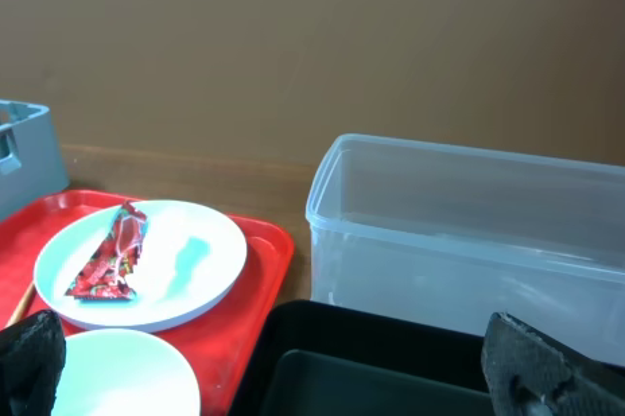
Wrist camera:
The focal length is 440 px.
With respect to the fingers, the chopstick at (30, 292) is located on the left.
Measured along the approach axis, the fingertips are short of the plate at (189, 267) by 0.26 m.
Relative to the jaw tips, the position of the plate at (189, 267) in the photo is higher.
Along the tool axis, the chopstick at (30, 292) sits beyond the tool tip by 0.22 m.
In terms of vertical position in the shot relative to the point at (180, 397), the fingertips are further up.
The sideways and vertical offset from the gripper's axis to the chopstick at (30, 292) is 0.21 m left and 0.17 m down.
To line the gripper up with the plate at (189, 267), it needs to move 0.08 m left.
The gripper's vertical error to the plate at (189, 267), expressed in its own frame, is 0.18 m down.
